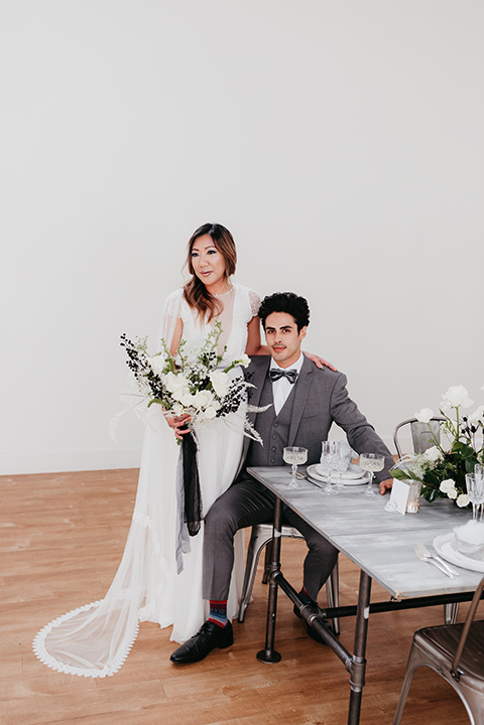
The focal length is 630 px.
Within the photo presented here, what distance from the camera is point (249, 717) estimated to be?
2.13 meters

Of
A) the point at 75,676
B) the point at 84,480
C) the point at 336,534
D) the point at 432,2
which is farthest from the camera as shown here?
the point at 432,2

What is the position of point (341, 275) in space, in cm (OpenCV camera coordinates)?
(93, -82, 591)

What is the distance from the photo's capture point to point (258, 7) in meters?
5.43

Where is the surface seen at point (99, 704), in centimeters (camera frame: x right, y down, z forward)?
(-49, 117, 217)

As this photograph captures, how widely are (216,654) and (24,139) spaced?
4.12 meters

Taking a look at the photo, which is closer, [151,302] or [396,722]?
[396,722]

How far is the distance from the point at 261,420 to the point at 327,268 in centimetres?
336

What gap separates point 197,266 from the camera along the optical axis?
2.94 metres

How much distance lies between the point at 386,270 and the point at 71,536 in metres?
3.84

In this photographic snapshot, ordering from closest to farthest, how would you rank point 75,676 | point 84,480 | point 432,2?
point 75,676 → point 84,480 → point 432,2

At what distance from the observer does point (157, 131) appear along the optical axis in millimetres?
5234

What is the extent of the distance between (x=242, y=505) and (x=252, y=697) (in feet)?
2.29

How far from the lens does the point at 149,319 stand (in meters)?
5.35

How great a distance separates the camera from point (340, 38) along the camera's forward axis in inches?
225

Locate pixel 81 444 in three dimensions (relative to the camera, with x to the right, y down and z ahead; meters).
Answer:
(-1.34, 0.68, 5.26)

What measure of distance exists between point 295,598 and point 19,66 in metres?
4.49

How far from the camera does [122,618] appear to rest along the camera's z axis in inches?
102

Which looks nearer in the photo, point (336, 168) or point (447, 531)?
point (447, 531)

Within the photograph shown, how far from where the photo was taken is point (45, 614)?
2.77m

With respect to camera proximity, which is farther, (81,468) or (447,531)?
(81,468)

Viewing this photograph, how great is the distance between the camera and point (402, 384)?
20.4ft

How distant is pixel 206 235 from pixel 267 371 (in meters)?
0.68
